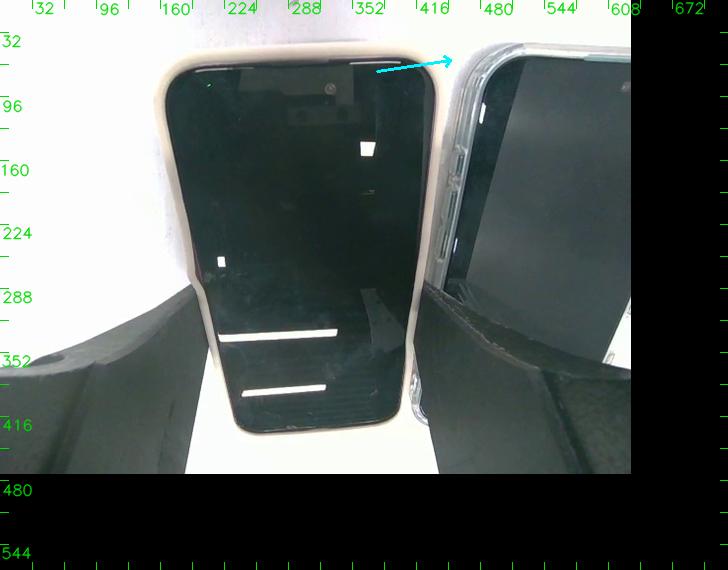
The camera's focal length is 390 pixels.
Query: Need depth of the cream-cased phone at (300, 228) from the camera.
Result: 0.115 meters
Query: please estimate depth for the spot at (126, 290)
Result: 0.154 meters
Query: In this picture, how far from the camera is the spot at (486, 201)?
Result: 0.128 meters
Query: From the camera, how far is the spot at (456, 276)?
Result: 0.139 meters
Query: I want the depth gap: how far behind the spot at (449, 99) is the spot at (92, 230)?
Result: 0.020 meters
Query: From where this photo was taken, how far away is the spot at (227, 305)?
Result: 0.126 meters
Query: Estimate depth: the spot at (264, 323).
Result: 0.131 meters
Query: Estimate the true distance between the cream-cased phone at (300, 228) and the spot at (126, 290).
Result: 0.085 meters
